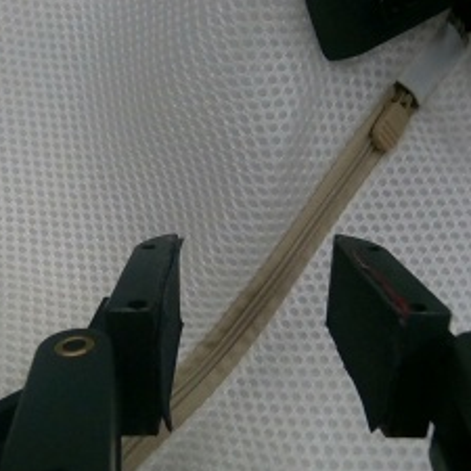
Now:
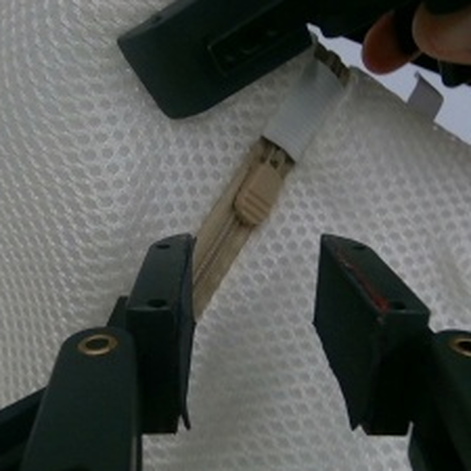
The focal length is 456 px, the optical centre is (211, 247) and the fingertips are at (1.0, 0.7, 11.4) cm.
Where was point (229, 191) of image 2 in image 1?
[368, 121]
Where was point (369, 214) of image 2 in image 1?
out of view
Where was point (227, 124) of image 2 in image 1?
[373, 67]
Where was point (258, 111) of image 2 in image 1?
[398, 59]
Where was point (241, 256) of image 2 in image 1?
[373, 175]
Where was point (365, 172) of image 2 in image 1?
out of view
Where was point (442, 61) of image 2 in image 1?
out of view
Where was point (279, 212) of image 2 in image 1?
[404, 143]
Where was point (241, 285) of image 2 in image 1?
[372, 198]
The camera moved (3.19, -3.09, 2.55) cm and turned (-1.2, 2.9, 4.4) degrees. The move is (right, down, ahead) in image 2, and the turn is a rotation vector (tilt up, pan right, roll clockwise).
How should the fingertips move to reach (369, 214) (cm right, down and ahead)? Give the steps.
In image 1: out of view, so can't triangulate
Estimated depth ≈ 13.8 cm
Right of the camera = (x - centre x) × depth / focal length = (369 - 211) × 13.8 / 456 = 4.8 cm
Down from the camera = (y - centre y) × depth / focal length = (214 - 247) × 13.8 / 456 = -1.0 cm
Offset = (right, down, depth) - fingertips = (4.8, -1.0, 13.8) - (1.0, 0.7, 11.4) = (3.8, -1.7, 2.4) cm
If I closed now, would that point be between the fingertips? no
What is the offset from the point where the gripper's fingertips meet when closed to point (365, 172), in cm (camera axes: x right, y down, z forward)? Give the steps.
In image 1: out of view, so can't triangulate
Estimated depth ≈ 13.7 cm
Right of the camera = (x - centre x) × depth / focal length = (365 - 211) × 13.7 / 456 = 4.6 cm
Down from the camera = (y - centre y) × depth / focal length = (172 - 247) × 13.7 / 456 = -2.3 cm
Offset = (right, down, depth) - fingertips = (4.6, -2.3, 13.7) - (1.0, 0.7, 11.4) = (3.6, -3.0, 2.3) cm
If I closed now, would that point be between the fingertips? no
